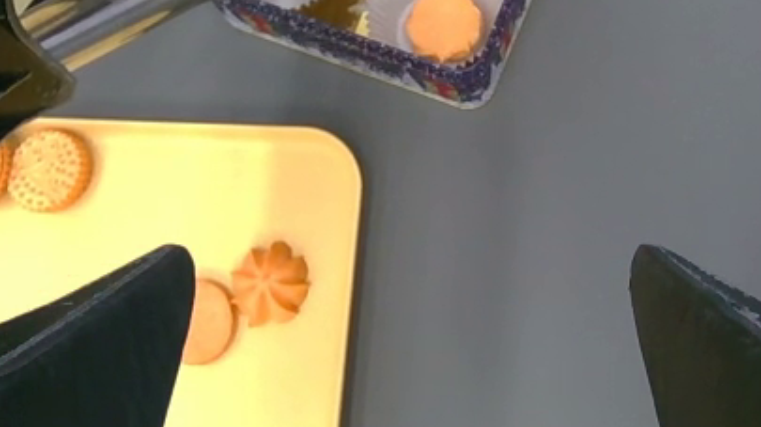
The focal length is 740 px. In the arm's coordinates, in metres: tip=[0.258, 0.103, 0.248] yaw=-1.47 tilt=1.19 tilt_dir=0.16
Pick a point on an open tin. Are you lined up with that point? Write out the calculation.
Open tin: at (395, 68)
Going straight down, the gripper lands at: (483, 344)
Offset right in the picture ≈ -0.040 m
Offset up in the picture ≈ 0.136 m
Picture right, in the arm's axes = (cos(yaw), sin(yaw)) = (cos(-1.47), sin(-1.47)) = (0.101, -0.995)
Picture up, in the arm's axes = (-sin(yaw), cos(yaw)) = (0.995, 0.101)
Move = offset right * picture right + offset up * picture up = -0.040 * (0.101, -0.995) + 0.136 * (0.995, 0.101) = (0.131, 0.054) m
New position = tip + move = (0.258, 0.103) + (0.131, 0.054) = (0.389, 0.157) m
Length of the move = sqrt(0.131^2 + 0.054^2) = 0.142 m
Lined up (within 0.02 m)? 0.142 >= 0.02, so no
